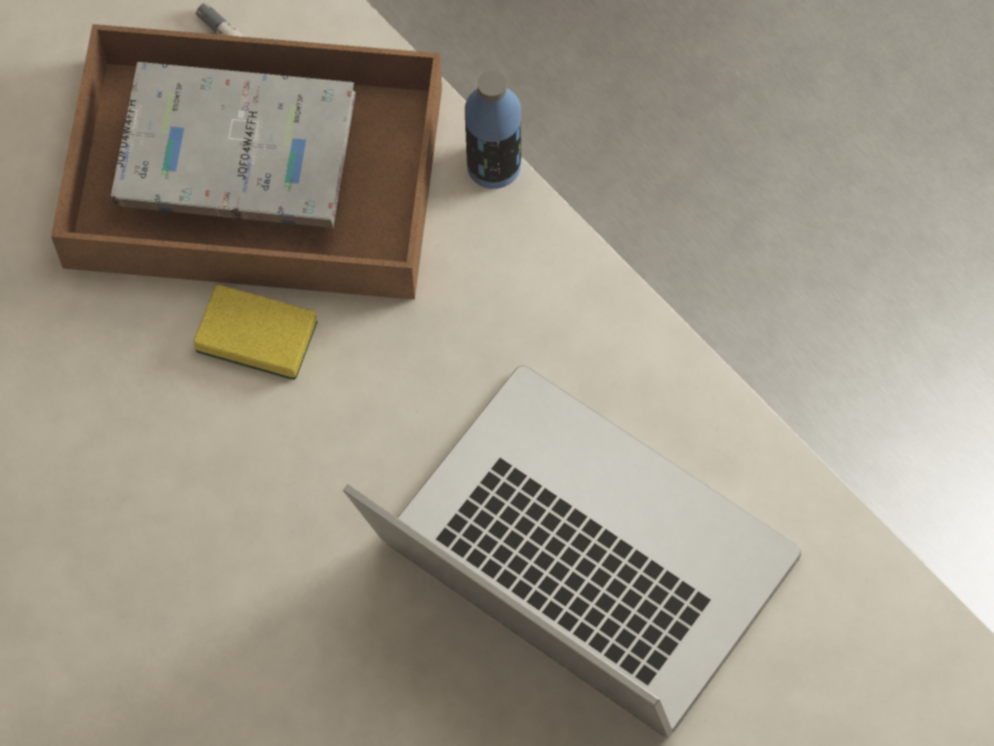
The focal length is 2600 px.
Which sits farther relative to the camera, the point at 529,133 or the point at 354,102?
the point at 529,133

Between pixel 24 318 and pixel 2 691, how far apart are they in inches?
16.19

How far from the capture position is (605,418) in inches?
106.06

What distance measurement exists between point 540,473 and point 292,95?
49.1 cm

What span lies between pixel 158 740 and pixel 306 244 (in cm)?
56.2

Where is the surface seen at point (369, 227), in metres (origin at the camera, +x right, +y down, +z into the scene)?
(-0.137, -0.156, 2.796)

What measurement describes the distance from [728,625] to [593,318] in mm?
369

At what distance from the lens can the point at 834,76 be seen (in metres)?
3.965

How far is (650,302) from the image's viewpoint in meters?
2.759

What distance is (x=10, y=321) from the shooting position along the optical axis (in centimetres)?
275.9

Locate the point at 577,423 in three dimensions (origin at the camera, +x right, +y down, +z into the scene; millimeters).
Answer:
(83, 52, 2690)

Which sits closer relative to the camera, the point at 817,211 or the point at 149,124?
the point at 149,124

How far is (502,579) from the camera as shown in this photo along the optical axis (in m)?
2.620

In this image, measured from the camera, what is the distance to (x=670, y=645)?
8.496 ft

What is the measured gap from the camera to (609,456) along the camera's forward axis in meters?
2.675

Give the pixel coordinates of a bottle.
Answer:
(493, 132)

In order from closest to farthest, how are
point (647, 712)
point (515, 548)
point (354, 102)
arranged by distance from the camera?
point (647, 712) < point (515, 548) < point (354, 102)

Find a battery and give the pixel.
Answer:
[215, 20]

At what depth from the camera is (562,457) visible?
2675 mm
